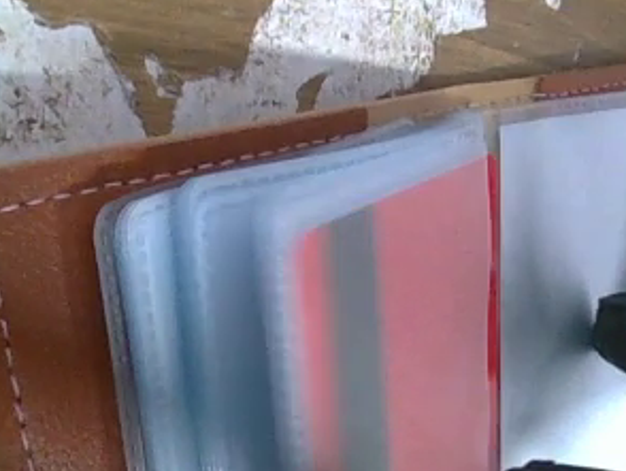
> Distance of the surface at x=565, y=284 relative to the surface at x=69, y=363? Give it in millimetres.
The Euclidean distance from the surface at x=69, y=363 to the surface at x=565, y=284 measures 97 millimetres.
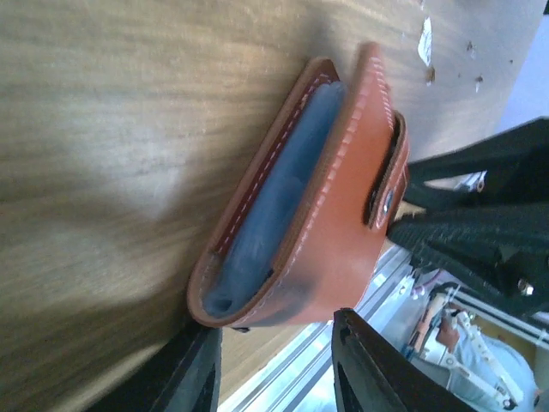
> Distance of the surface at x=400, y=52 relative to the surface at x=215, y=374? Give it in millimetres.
The Euclidean distance from the surface at x=215, y=374 to the surface at x=400, y=52 measures 131 millimetres.
